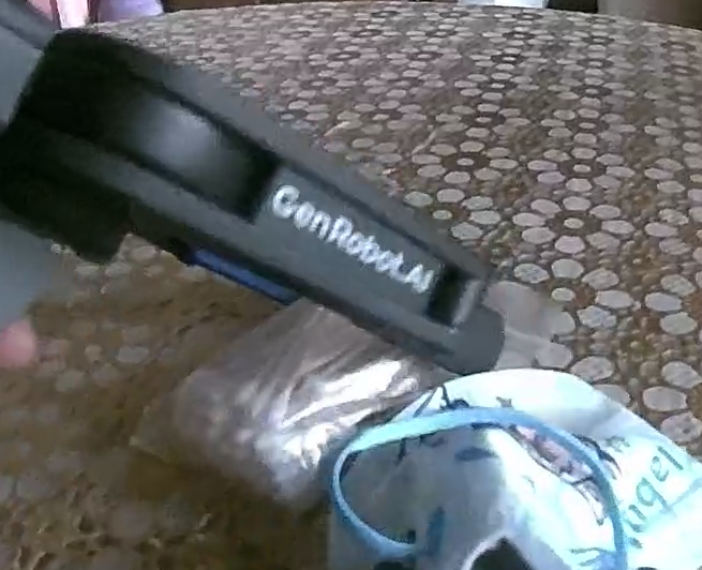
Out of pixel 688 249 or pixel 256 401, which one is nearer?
pixel 256 401

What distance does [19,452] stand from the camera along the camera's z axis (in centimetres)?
22.2

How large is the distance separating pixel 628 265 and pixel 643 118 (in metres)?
0.132

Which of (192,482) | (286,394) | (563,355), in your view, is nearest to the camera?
(286,394)

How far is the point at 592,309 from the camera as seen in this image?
24.2 centimetres

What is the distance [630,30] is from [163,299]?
1.164ft

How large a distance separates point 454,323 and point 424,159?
19.6cm

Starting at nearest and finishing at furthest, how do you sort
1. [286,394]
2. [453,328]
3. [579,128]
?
[453,328]
[286,394]
[579,128]

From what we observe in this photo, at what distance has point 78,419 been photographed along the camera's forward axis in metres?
0.230

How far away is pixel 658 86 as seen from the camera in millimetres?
392

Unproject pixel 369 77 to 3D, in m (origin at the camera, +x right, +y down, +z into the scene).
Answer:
(0.007, -0.115, 0.434)

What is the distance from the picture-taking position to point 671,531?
0.137 m

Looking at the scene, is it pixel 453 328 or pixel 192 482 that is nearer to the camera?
pixel 453 328

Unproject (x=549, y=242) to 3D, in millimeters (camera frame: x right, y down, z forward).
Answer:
(69, -16, 276)

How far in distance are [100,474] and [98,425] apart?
20 millimetres

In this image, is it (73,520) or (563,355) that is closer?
(73,520)

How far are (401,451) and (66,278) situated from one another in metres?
0.191

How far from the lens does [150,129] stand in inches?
4.89

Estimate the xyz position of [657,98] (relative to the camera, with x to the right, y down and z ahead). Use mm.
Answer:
(151, -99, 379)

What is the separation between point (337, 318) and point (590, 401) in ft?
0.212

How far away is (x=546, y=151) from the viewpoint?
1.101 ft

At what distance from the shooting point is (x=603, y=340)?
0.229 metres

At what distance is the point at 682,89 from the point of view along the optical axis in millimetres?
390
